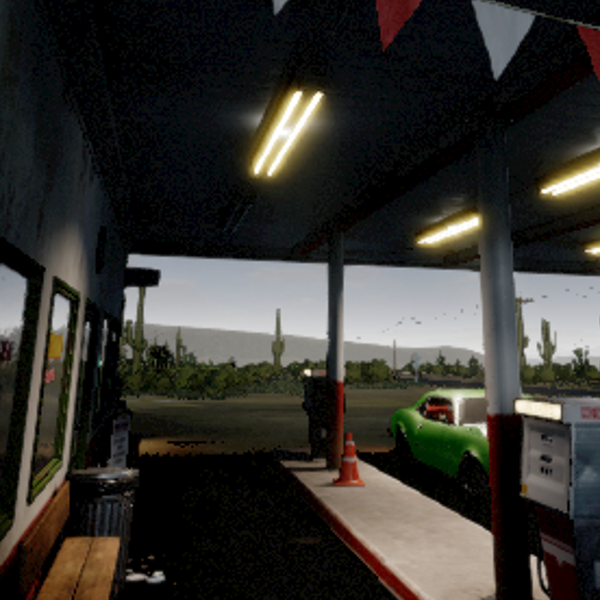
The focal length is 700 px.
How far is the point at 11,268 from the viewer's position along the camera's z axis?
4075mm

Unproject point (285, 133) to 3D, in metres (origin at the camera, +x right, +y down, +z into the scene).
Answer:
(-0.15, -1.73, 6.95)

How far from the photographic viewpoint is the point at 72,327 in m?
6.95

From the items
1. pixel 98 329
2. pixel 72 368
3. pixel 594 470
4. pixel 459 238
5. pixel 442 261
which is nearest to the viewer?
pixel 594 470

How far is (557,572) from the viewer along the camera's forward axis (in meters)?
5.20

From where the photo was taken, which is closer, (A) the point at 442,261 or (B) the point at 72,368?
(B) the point at 72,368

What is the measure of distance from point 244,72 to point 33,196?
7.28ft

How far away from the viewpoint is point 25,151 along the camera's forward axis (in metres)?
3.86

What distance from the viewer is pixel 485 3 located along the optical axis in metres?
2.97

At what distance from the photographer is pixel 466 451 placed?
10.3 m

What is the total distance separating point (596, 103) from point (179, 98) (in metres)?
3.90

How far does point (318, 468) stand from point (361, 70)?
8075 mm

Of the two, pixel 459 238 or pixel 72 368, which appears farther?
pixel 459 238

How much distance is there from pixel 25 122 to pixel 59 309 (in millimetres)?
2780

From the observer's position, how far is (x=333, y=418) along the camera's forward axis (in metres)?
12.0

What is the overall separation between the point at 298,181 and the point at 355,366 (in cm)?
4749

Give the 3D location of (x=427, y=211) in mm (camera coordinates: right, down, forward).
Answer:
(2101, -1517, 11453)

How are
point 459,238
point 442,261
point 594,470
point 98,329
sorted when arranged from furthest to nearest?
1. point 442,261
2. point 459,238
3. point 98,329
4. point 594,470

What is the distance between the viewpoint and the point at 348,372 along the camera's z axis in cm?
5500

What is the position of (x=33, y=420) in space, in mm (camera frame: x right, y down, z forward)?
(-1874, 787, 5193)

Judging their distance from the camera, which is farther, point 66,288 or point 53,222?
point 66,288

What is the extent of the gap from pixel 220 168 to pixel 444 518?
16.3 feet

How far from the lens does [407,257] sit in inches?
649
